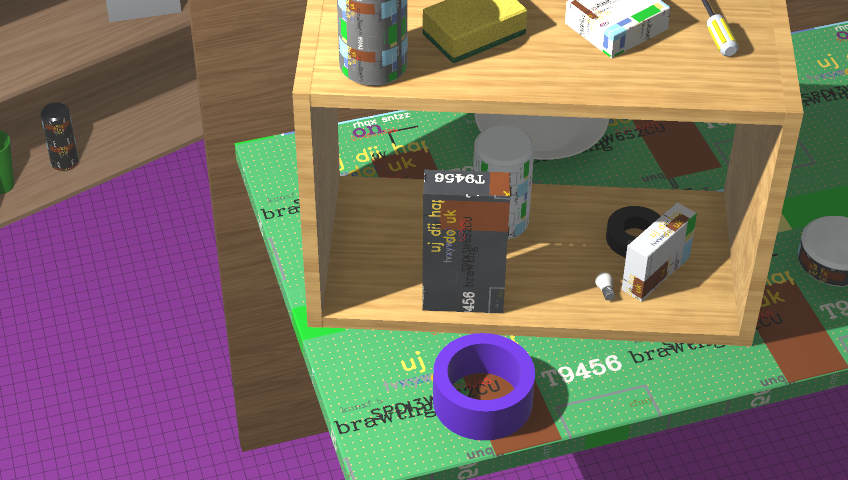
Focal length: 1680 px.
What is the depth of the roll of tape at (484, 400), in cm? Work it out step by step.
Physical size ≈ 11.5 cm
Opposite edges: (484, 333), (484, 440)
Size in pixels = 440 − 333 = 107 px
Depth = focal length × physical size ÷ size in pixels = 1680 × 11.5 ÷ 107 = 180.6 cm
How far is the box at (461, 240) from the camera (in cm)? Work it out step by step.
Physical size ≈ 8.8 cm
Opposite edges: (423, 240), (507, 242)
Size in pixels = √((507 − 423)² + (242 − 240)²) = 84 px
Depth = focal length × physical size ÷ size in pixels = 1680 × 8.8 ÷ 84 = 176.0 cm
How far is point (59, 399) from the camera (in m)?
2.838
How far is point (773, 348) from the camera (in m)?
1.818
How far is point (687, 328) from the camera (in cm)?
181.6
